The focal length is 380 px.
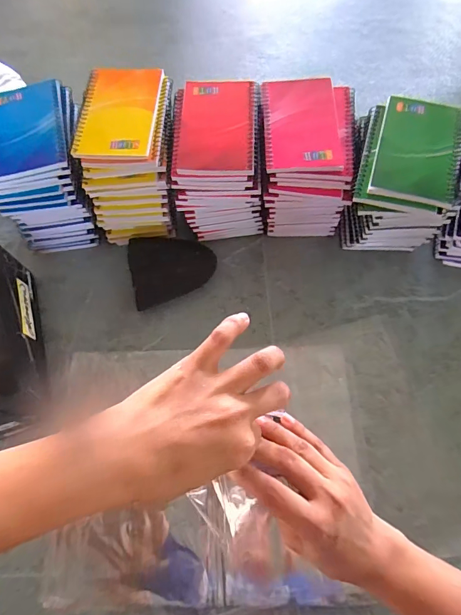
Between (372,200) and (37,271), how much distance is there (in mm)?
423

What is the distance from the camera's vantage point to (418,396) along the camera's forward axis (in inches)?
17.01

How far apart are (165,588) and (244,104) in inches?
20.46

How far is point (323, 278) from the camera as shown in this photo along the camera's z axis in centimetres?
49.0

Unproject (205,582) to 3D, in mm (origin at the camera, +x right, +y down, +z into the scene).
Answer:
(-26, 277, 384)

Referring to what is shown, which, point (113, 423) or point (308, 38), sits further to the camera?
point (308, 38)

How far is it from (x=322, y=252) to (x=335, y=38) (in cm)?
41.8

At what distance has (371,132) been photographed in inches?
16.50

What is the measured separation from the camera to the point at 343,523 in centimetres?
25.9

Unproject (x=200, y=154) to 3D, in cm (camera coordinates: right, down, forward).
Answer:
(-3.2, -16.3, 40.5)

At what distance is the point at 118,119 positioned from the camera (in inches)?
16.36

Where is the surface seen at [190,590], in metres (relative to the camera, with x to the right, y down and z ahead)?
(-0.040, 0.282, 0.379)

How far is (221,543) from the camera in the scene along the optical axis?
0.398m

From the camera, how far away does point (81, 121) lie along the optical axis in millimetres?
417

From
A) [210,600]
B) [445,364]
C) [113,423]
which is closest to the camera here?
[113,423]

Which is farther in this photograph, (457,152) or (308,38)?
(308,38)

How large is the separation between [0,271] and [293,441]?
36.2 cm

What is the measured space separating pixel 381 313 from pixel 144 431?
353mm

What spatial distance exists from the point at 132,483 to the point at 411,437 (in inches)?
13.15

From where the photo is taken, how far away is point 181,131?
1.376 feet

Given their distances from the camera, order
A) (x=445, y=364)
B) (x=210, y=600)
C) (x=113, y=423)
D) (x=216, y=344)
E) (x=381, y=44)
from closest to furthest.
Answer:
(x=113, y=423)
(x=216, y=344)
(x=210, y=600)
(x=445, y=364)
(x=381, y=44)

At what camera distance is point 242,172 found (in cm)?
40.3

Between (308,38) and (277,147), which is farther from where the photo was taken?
(308,38)
